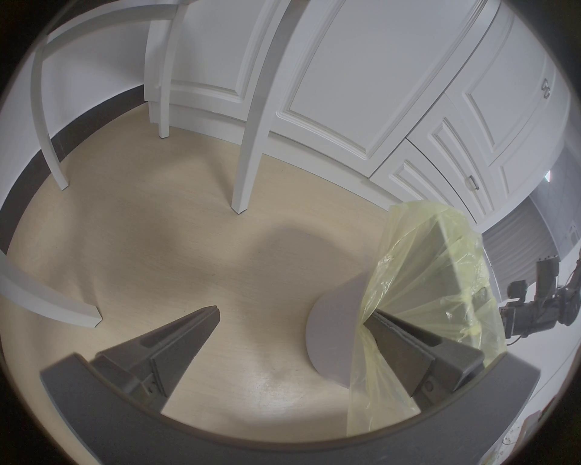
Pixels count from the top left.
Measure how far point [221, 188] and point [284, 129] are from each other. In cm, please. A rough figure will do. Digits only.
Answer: 24
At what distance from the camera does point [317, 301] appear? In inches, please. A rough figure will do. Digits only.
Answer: 11
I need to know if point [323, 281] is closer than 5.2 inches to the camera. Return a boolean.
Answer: false
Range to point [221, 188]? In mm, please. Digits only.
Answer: 336
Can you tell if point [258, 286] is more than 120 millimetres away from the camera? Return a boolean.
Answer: true
